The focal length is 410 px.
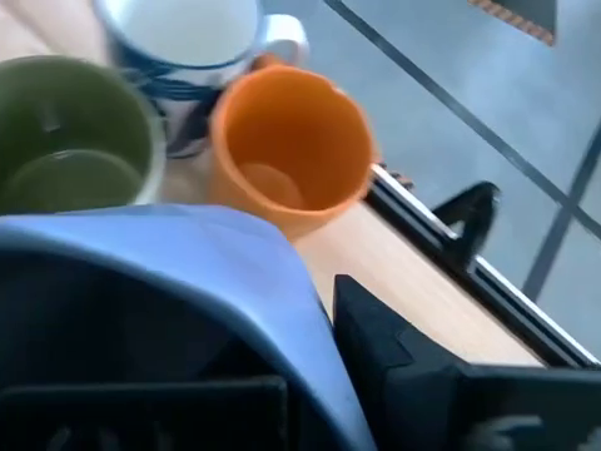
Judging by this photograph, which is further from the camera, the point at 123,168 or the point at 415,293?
the point at 415,293

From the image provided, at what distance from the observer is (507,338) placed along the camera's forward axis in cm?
32.8

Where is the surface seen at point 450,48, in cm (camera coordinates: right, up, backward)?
(70.4, 83.8, -195.4)

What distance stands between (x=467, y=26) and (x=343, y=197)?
88.05 inches

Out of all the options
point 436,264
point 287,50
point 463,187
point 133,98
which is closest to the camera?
point 133,98

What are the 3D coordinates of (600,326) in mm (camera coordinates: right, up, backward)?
(1172, -395, -1650)

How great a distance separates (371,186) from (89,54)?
0.274 meters

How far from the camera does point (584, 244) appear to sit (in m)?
1.781

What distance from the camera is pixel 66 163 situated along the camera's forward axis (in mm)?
239

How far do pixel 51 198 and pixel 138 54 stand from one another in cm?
10.7

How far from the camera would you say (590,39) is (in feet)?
7.850

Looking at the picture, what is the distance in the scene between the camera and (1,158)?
7.98 inches

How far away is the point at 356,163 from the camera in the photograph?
22.9cm

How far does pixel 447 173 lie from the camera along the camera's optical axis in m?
1.650

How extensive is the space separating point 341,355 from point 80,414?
50 mm

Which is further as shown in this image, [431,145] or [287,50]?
[431,145]

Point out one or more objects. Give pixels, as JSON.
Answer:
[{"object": "blue-grey mug", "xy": [117, 312]}]

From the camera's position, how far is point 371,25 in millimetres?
1826
